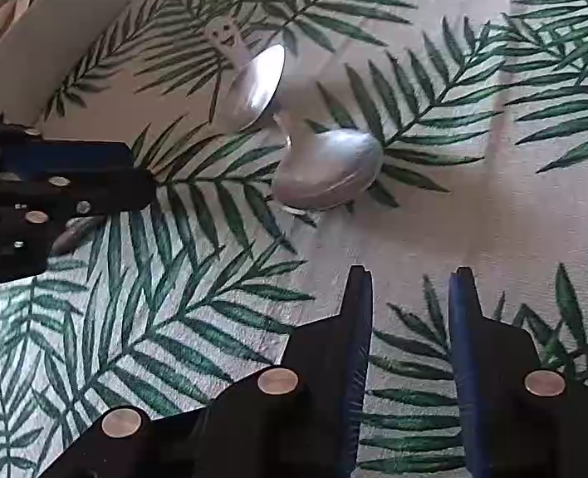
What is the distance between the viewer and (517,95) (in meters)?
0.184

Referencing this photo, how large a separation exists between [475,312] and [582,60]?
0.483 feet

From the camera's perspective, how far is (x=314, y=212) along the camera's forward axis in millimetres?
188

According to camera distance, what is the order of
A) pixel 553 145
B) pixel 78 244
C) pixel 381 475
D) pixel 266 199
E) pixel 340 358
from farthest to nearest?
pixel 78 244 > pixel 266 199 > pixel 553 145 > pixel 381 475 > pixel 340 358

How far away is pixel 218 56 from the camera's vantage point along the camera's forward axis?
9.95 inches

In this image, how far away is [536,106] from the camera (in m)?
0.179

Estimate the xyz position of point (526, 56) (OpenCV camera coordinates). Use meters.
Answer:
(0.098, -0.077, 0.192)

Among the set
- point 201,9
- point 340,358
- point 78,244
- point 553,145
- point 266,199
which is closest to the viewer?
point 340,358

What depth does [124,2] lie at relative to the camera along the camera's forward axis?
1.021 ft

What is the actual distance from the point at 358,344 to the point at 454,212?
3.59 inches

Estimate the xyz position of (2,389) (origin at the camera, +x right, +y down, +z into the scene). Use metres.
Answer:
(-0.135, 0.071, 0.198)

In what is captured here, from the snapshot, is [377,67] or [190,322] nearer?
[190,322]

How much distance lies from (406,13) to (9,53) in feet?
0.733

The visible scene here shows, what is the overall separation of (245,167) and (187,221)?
0.107ft

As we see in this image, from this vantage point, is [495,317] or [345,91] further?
[345,91]

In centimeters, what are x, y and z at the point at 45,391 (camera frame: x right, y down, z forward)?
(-10.6, 6.6, 19.1)

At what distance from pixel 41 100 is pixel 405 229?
0.236m

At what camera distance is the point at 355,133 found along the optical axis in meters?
0.192

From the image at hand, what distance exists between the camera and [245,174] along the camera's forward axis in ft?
0.682

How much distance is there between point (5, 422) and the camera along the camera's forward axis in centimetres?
19.0

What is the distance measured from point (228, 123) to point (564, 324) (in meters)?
0.161

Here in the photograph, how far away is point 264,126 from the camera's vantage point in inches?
8.57

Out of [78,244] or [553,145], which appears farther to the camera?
[78,244]
